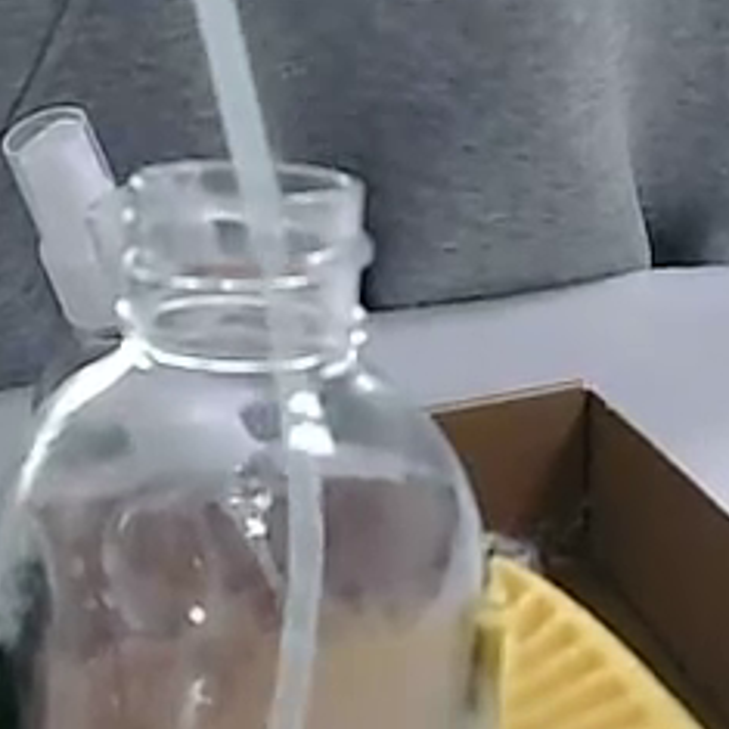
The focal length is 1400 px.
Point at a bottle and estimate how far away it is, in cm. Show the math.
Position in the image: (150, 510)
Edge pixels: (38, 604), (476, 604)
Span in the image = 476 - 38 = 438 px
Real span ≈ 3.3 cm
Depth = focal length · real span / span in the image = 1400 · 3.3 / 438 = 10.5 cm
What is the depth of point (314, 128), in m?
0.435
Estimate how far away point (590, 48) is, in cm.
43.3
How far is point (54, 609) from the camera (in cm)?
10.6
